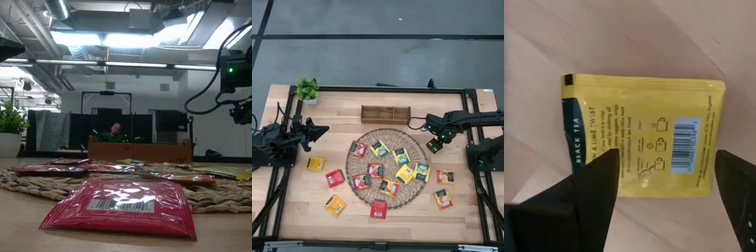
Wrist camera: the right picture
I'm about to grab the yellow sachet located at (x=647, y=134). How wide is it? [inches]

around 3.0 in

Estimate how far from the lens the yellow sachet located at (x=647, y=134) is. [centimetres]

around 11.3 cm

